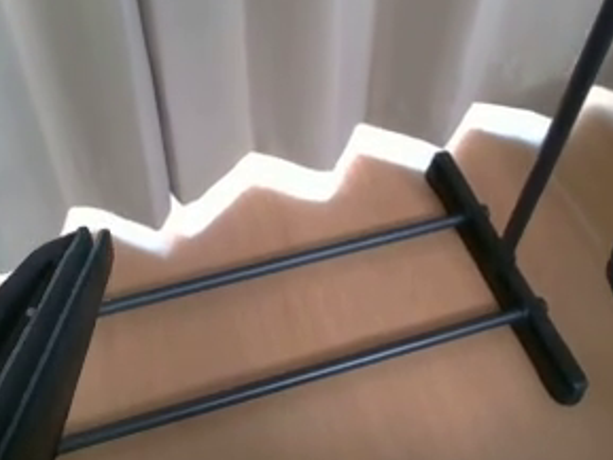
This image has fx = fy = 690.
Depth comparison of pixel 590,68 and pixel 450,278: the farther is pixel 450,278.
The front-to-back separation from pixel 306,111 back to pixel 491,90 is one hundred fifty-three millimetres.
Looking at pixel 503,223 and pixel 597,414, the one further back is pixel 503,223.
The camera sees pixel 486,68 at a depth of one thousand forty-three millimetres.
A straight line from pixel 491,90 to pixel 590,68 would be four hundred seventeen millimetres long.
